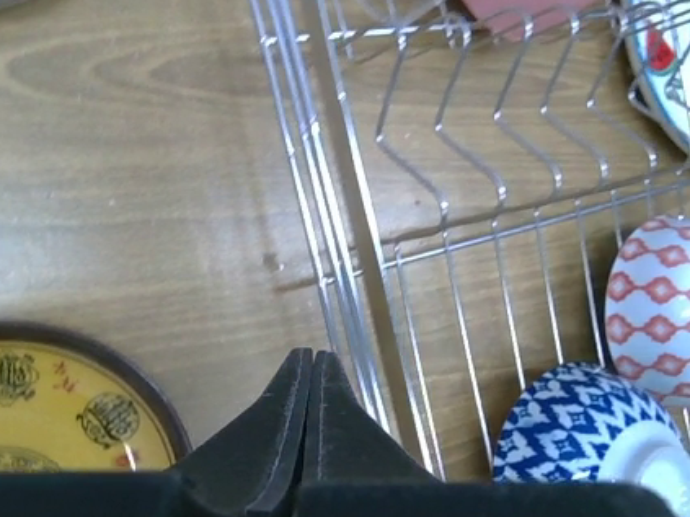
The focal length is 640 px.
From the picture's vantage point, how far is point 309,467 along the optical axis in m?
0.081

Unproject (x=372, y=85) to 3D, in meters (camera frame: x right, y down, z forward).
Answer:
(0.014, -0.089, 0.335)

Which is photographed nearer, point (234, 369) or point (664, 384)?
point (234, 369)

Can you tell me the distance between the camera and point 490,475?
35.1 cm

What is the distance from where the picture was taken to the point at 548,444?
11.96 inches

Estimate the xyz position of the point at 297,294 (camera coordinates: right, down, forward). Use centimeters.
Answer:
(-2.3, 1.8, 30.9)

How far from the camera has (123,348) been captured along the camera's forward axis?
27.2 cm

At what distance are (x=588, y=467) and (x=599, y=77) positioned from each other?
0.244 m

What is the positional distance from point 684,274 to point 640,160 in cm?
11.4

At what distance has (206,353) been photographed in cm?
28.8

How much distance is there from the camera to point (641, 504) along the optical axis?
33 mm

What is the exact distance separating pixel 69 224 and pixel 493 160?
22.8cm

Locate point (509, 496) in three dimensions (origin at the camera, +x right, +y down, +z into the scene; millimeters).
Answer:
(9, 13, 33)

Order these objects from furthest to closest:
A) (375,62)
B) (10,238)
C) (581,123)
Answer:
(581,123)
(375,62)
(10,238)

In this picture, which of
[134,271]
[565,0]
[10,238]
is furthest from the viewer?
[565,0]

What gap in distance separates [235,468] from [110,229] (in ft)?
0.707

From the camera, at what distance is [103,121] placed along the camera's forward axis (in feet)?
0.902

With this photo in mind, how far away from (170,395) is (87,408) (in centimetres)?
3.5

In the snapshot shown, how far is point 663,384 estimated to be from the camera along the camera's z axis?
1.134ft

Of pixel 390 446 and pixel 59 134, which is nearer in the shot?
pixel 390 446

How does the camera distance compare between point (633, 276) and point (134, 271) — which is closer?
point (134, 271)

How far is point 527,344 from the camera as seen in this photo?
37.0cm

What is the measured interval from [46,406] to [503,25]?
0.280m
